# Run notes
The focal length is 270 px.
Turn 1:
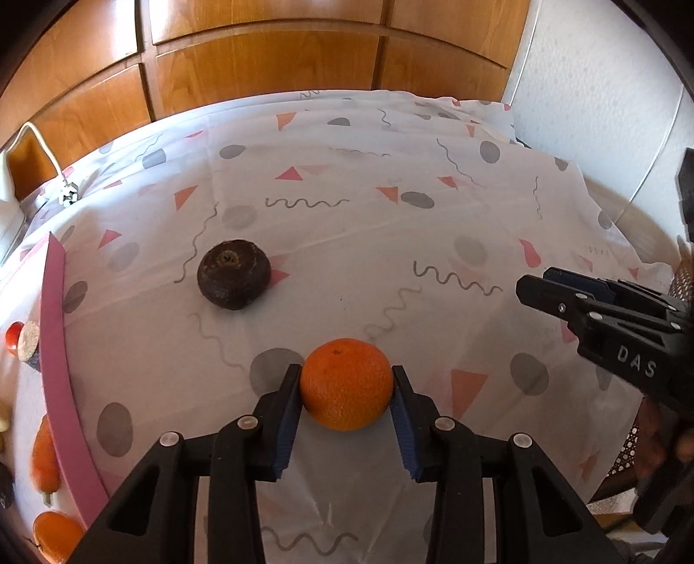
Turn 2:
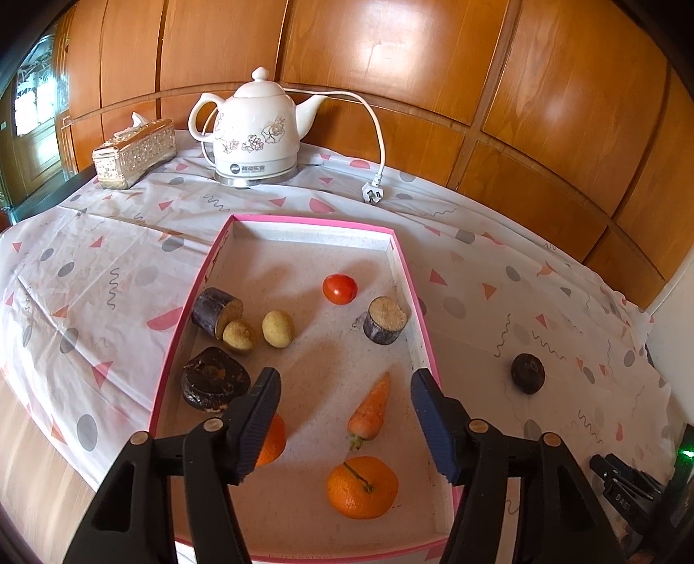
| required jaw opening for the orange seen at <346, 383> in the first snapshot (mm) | 37 |
